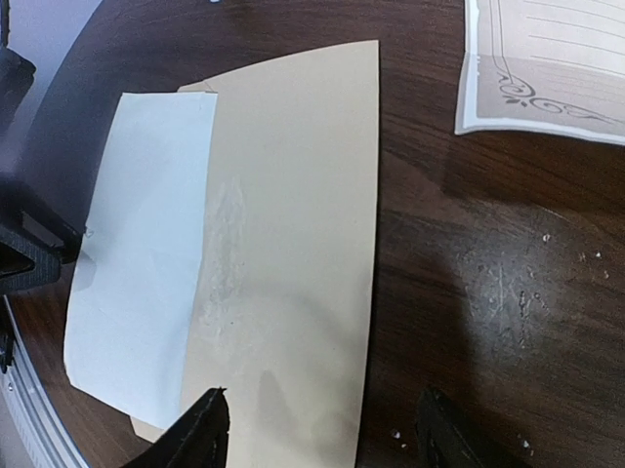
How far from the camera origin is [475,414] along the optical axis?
0.10 meters

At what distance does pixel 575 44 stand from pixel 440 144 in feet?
0.29

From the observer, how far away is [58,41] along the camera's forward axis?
38.4 cm

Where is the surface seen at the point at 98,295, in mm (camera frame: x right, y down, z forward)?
(-138, 40, 175)

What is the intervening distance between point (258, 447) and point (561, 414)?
0.12 meters

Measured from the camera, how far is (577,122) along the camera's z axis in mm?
63

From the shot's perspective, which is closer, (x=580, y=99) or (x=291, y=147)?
(x=580, y=99)

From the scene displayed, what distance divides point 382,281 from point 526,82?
0.292 ft

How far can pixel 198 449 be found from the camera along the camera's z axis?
0.07 metres

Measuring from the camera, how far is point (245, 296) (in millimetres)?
142

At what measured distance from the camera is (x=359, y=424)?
4.41 inches

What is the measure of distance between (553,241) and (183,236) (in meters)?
0.17

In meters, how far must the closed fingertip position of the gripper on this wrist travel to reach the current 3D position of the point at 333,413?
0.03

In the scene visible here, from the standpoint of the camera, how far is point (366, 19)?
15.0cm

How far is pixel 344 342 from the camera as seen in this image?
0.12 m

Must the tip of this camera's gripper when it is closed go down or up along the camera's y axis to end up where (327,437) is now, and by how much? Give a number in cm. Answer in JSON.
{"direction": "down", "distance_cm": 2.8}

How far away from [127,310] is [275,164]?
4.79 inches

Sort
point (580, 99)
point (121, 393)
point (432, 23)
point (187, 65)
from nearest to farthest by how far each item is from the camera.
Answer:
point (580, 99), point (432, 23), point (121, 393), point (187, 65)

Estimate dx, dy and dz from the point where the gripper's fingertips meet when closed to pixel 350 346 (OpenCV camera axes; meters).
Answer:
(0.011, -0.011, 0.028)

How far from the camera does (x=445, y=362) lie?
0.11 metres

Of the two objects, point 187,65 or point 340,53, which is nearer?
point 340,53

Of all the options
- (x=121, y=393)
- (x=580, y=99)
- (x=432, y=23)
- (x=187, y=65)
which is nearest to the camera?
(x=580, y=99)

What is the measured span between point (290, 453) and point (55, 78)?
1.976ft

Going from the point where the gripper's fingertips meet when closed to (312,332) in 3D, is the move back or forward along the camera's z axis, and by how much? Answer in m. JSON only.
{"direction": "forward", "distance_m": 0.035}

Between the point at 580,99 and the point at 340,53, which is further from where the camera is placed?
the point at 340,53

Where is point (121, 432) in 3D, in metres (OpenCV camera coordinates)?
(-0.128, 0.131, 0.163)

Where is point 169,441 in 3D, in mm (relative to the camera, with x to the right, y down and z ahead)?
(-34, 49, 61)
